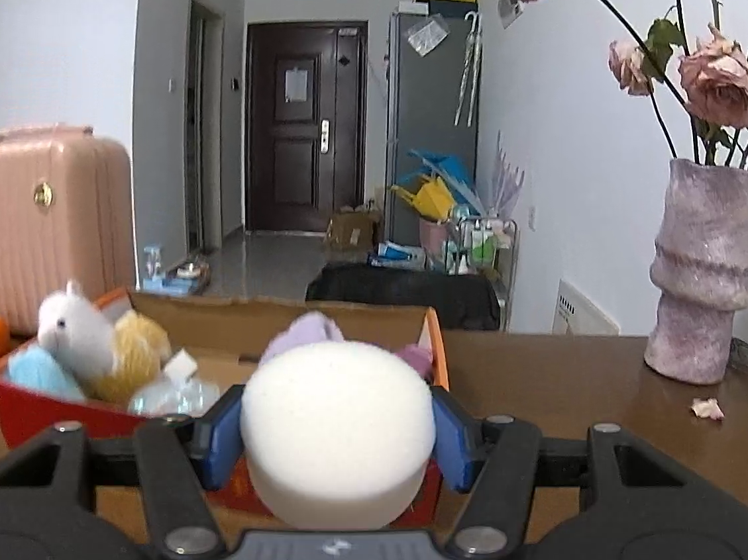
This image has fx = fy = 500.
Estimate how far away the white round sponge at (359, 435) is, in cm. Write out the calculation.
Real span ≈ 4.7 cm
Opposite edges: (242, 435), (434, 435)
Span in pixels = 434 - 242 = 192 px
Distance = focal length × real span / span in pixels = 500 × 4.7 / 192 = 12.2 cm
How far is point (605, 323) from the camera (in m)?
1.09
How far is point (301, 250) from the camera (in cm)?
432.7
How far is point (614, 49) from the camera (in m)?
0.46
